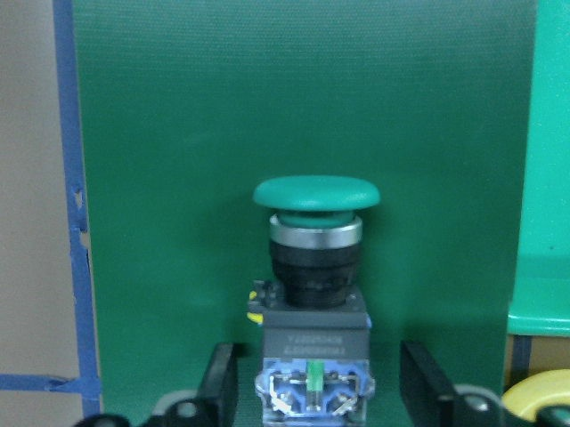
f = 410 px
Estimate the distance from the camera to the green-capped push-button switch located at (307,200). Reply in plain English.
124 mm, roughly.
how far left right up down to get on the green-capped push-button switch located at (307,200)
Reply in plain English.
Move the gripper 5 mm left and 65 mm up.
